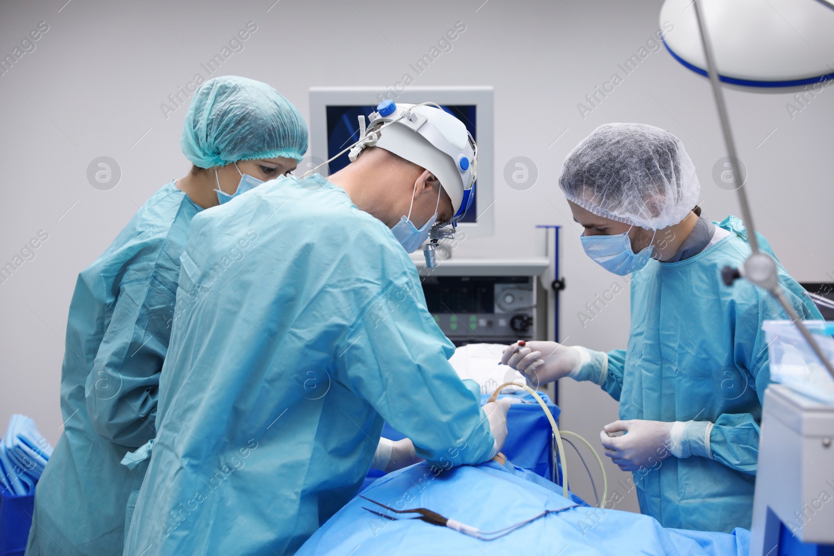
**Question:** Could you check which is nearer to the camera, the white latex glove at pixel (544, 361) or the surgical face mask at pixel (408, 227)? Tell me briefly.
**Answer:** The surgical face mask, by the look of it.

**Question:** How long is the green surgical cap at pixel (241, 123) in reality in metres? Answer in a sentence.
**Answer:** My estimate is 0.25 meters.

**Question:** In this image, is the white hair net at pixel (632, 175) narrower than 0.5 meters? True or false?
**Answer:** True

